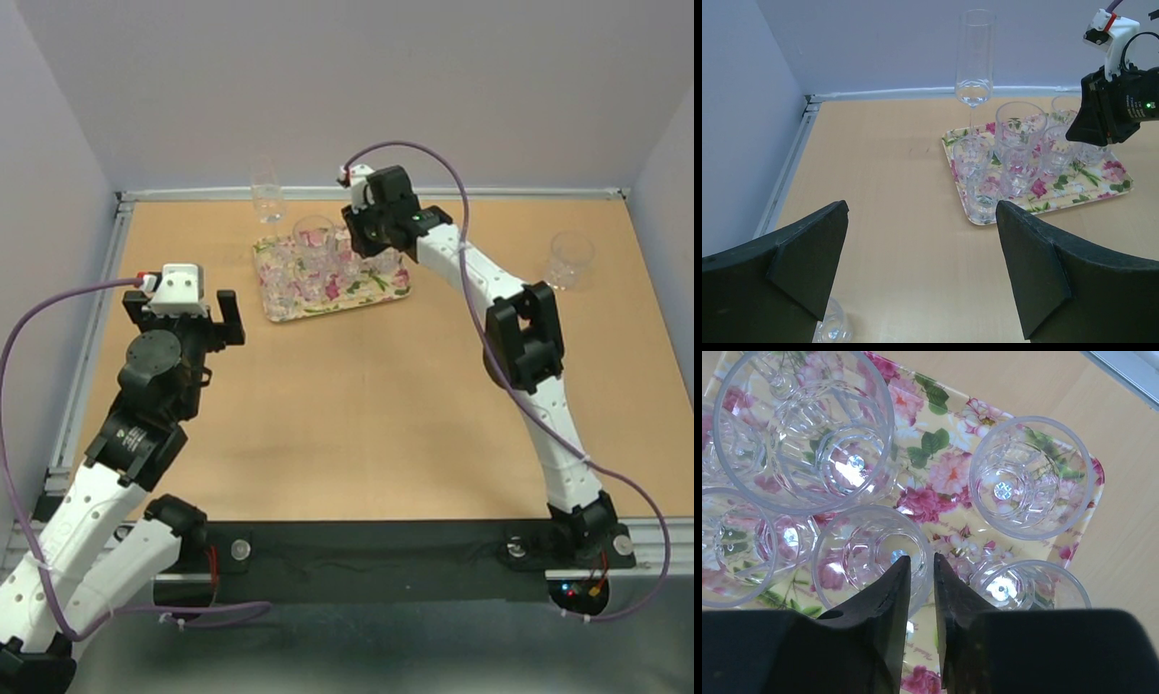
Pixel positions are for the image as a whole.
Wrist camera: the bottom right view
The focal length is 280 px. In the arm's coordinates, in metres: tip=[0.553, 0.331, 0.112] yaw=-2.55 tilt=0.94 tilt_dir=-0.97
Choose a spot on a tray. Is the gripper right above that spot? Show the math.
Tray: pixel (944, 477)
Spot straight below the gripper: (926, 555)
Error right in the picture ≈ 0.014 m
Error up in the picture ≈ 0.059 m
Picture right, in the arm's axes = (cos(yaw), sin(yaw)) = (cos(-2.55), sin(-2.55)) = (-0.830, -0.558)
Picture up, in the arm's axes = (-sin(yaw), cos(yaw)) = (0.558, -0.830)
Move = error right × picture right + error up × picture up = 0.014 × (-0.830, -0.558) + 0.059 × (0.558, -0.830) = (0.021, -0.057) m
New position = tip + move = (0.553, 0.331) + (0.021, -0.057) = (0.574, 0.274) m
Length of the move = √(0.021² + (-0.057)²) = 0.061 m
Lined up (within 0.02 m)? 0.061 ≥ 0.02, so no
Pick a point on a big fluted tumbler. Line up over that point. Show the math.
Big fluted tumbler: pixel (808, 430)
Spot straight below the gripper: (926, 555)
Error right in the picture ≈ -0.091 m
Error up in the picture ≈ 0.098 m
Picture right, in the arm's axes = (cos(yaw), sin(yaw)) = (cos(-2.55), sin(-2.55)) = (-0.830, -0.558)
Picture up, in the arm's axes = (-sin(yaw), cos(yaw)) = (0.558, -0.830)
Move = error right × picture right + error up × picture up = -0.091 × (-0.830, -0.558) + 0.098 × (0.558, -0.830) = (0.130, -0.031) m
New position = tip + move = (0.553, 0.331) + (0.130, -0.031) = (0.683, 0.300) m
Length of the move = √(0.130² + (-0.031)²) = 0.134 m
Lined up to begin with (within 0.02 m)? 0.134 ≥ 0.02, so no
